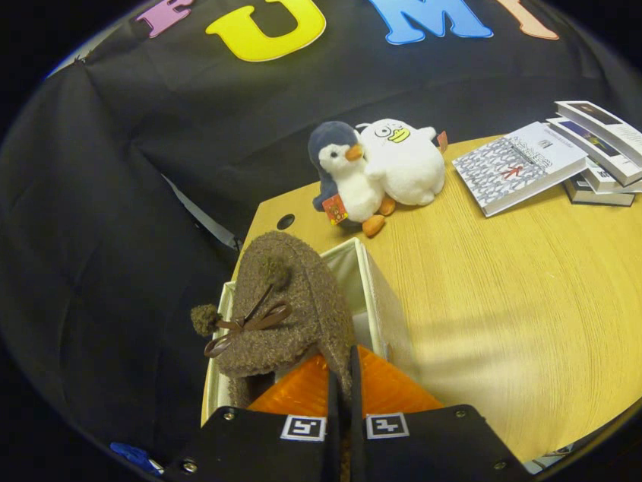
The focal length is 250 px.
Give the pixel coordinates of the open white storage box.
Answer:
[375, 289]

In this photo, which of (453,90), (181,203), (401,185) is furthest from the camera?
(181,203)

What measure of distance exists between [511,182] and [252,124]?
0.688 m

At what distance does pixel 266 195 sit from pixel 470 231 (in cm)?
68.4

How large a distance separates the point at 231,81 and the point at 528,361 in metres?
0.946

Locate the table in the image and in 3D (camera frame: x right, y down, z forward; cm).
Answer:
[535,296], at (29.5, 8.5, 24.2)

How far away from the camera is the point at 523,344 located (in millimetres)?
214

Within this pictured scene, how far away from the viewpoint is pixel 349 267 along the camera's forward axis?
0.260m

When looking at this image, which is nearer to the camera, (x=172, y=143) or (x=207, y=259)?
(x=172, y=143)

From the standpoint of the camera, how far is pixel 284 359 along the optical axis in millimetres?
121

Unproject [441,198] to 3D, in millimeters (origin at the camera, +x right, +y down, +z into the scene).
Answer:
(231, -97, 436)

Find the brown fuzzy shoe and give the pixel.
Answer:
[288, 304]

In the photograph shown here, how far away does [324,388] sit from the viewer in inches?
3.70

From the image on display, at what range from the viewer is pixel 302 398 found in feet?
0.282

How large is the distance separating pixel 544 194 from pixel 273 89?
0.719m

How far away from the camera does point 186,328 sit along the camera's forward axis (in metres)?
0.749

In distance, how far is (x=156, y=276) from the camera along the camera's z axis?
0.702 m

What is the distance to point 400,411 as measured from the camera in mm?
70

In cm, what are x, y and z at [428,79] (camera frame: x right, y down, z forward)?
(27.2, -51.1, 49.1)

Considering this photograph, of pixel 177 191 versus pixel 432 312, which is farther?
pixel 177 191
